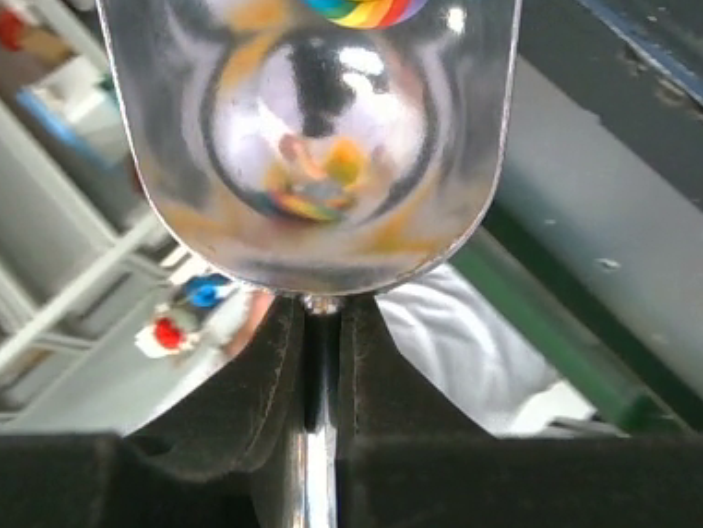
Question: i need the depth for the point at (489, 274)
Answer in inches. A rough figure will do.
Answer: 25 in

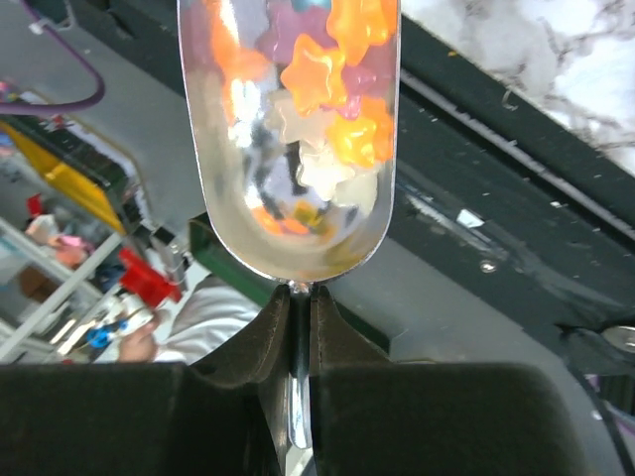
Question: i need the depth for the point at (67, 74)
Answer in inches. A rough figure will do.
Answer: 16 in

